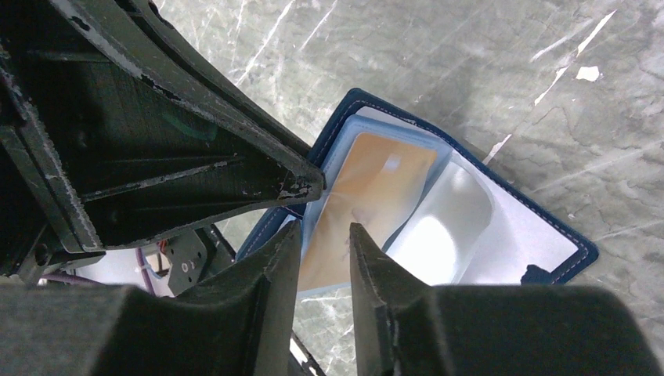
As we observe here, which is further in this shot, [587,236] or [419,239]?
[419,239]

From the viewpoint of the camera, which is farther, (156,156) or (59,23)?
(156,156)

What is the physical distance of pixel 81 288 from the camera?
1.31 inches

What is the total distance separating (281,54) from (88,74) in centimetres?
16.8

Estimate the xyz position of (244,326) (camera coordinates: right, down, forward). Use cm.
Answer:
(-1.7, 2.5, 6.0)

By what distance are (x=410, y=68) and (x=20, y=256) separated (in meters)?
0.177

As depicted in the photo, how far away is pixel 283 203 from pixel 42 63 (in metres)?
0.082

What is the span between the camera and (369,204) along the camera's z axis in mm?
161

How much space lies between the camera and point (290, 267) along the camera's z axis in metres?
0.113

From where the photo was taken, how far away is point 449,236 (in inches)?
7.24

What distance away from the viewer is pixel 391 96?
0.637ft

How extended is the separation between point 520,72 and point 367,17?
0.299ft

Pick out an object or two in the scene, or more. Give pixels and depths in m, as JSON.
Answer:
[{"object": "open card holder", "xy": [540, 232], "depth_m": 0.156}]

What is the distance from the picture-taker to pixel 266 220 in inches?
5.87

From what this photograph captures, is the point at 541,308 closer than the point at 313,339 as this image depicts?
Yes

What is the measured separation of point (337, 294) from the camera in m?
0.242

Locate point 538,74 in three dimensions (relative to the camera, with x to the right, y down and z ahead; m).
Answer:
(0.088, -0.050, 0.149)

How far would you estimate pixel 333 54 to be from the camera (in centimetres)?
21.5
